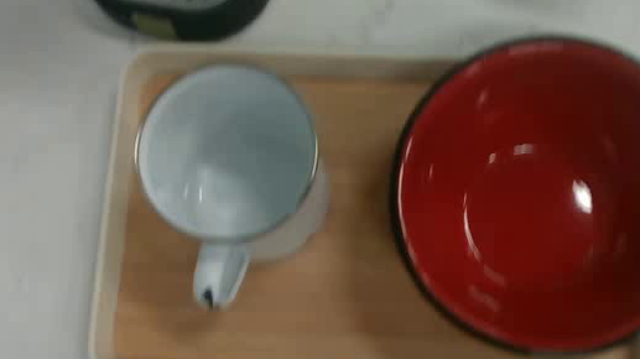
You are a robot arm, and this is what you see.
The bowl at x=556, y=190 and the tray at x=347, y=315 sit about 5 inches from each other.
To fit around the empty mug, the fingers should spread 3 inches.
